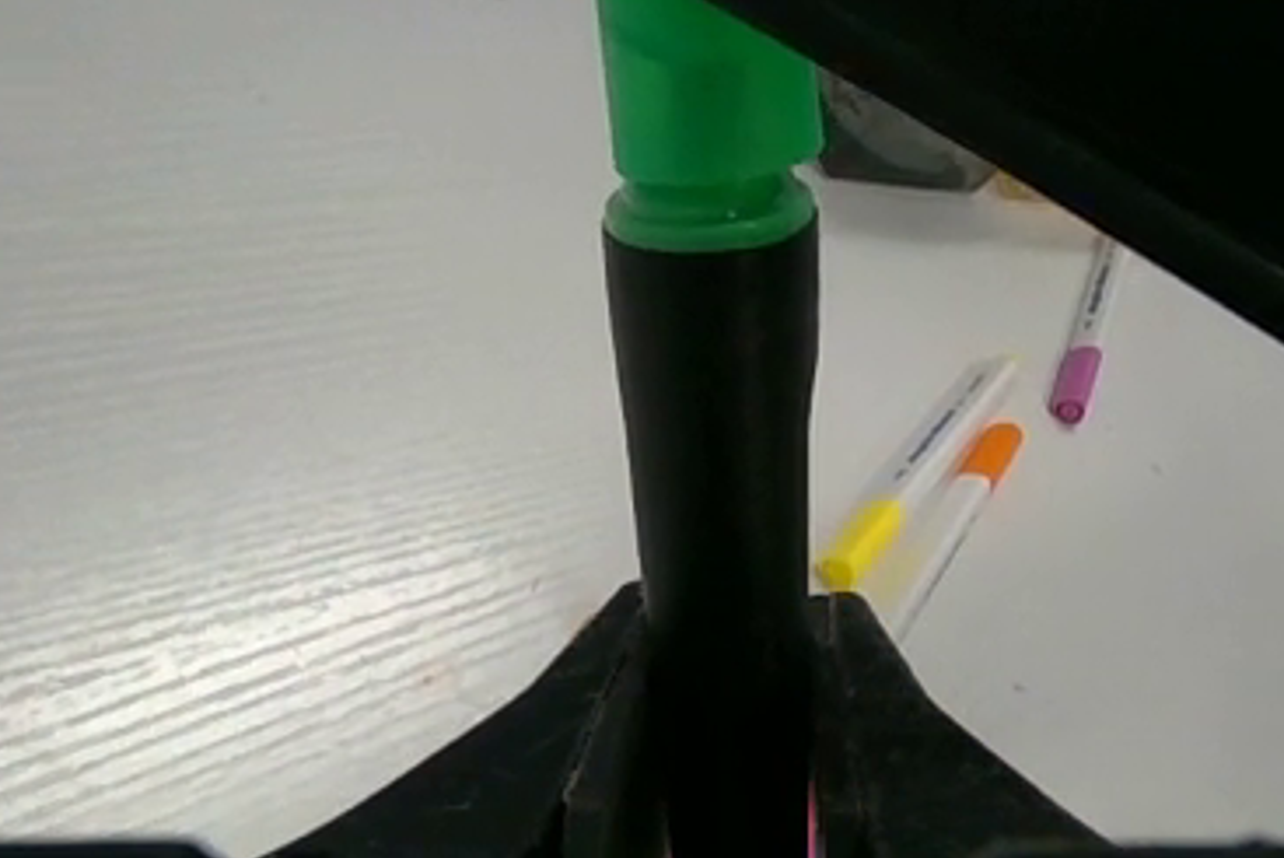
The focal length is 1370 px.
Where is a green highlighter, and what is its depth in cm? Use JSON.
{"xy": [711, 110], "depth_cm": 9.6}
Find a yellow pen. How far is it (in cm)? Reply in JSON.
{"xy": [946, 429], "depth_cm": 41.7}
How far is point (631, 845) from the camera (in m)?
0.080
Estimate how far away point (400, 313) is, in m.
0.340
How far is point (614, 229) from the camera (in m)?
0.103
